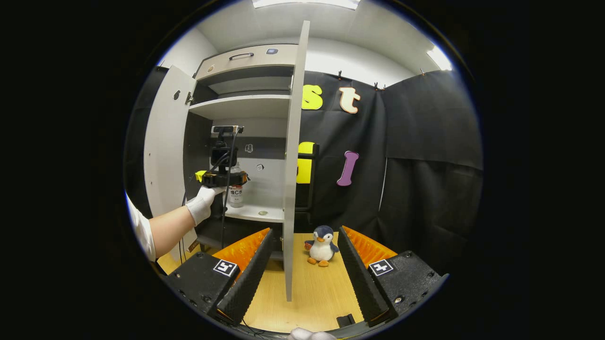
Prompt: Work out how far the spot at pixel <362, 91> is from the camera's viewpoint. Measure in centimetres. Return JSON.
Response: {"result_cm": 91.0}

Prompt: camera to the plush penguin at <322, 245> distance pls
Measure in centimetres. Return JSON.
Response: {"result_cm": 56.9}

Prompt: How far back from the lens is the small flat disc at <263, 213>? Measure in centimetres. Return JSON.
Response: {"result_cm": 45.8}

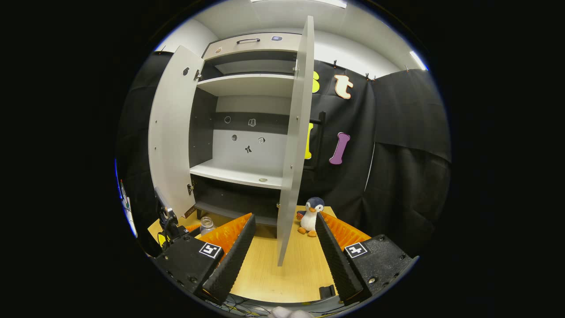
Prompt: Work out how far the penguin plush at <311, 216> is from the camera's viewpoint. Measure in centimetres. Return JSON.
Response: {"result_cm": 59.7}

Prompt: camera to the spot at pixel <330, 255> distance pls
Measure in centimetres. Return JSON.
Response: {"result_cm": 8.4}

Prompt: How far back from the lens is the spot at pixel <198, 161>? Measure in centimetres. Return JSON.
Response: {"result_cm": 56.1}

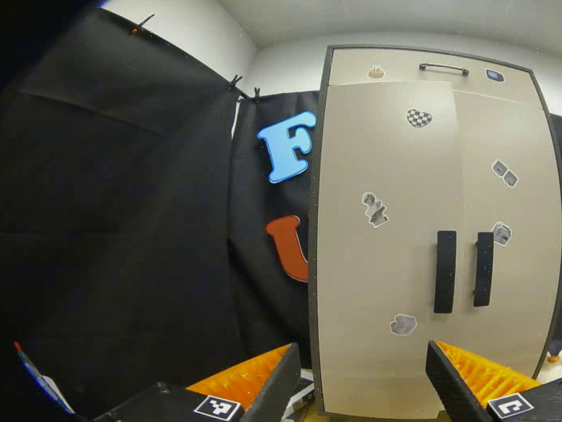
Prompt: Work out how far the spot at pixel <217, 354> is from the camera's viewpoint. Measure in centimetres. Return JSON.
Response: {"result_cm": 95.4}

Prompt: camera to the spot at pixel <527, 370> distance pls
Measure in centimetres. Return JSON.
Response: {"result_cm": 25.5}

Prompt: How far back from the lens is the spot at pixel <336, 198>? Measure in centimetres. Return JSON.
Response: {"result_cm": 44.4}

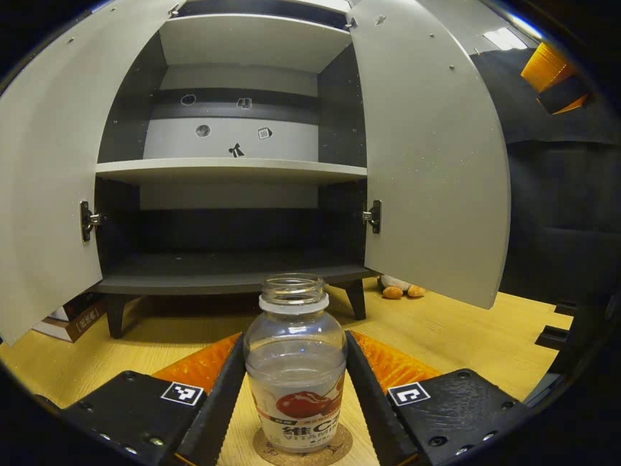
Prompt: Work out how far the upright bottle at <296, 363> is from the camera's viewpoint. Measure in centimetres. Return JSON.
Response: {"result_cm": 10.0}

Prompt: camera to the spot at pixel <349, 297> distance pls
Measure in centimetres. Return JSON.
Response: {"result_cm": 41.1}

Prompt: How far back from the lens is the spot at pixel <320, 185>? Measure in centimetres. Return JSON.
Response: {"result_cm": 56.6}

